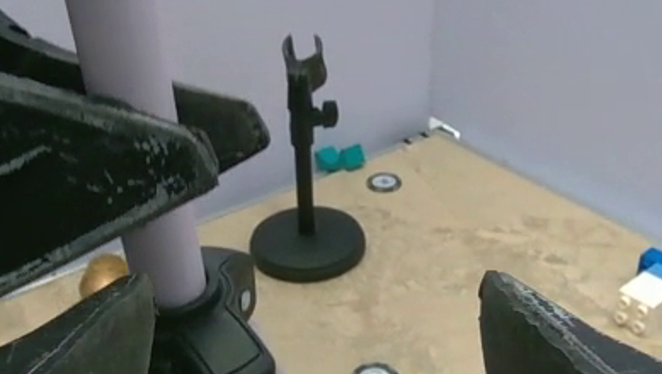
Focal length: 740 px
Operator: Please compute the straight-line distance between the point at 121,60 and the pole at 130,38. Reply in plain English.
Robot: Roughly 5 mm in a straight line.
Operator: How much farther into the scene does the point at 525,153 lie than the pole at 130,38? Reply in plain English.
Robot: It's 717 mm farther away.
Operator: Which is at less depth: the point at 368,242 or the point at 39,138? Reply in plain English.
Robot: The point at 39,138 is nearer.
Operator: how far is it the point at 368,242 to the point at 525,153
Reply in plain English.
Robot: Close to 255 mm.
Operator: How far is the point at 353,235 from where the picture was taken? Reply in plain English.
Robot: Maybe 726 mm.
